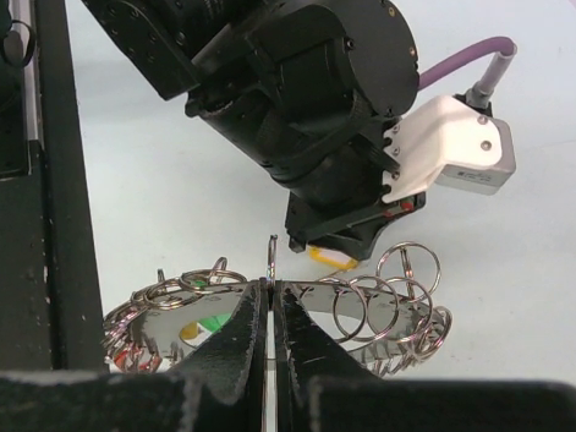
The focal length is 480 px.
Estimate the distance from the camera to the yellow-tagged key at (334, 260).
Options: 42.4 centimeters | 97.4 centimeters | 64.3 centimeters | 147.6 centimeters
42.4 centimeters
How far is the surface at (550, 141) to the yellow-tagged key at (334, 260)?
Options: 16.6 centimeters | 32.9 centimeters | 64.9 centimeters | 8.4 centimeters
32.9 centimeters
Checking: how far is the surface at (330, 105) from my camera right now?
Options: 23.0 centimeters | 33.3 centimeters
23.0 centimeters
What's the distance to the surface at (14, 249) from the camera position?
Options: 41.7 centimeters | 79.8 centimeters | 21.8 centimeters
41.7 centimeters
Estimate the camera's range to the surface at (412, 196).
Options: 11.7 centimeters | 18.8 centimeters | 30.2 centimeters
30.2 centimeters
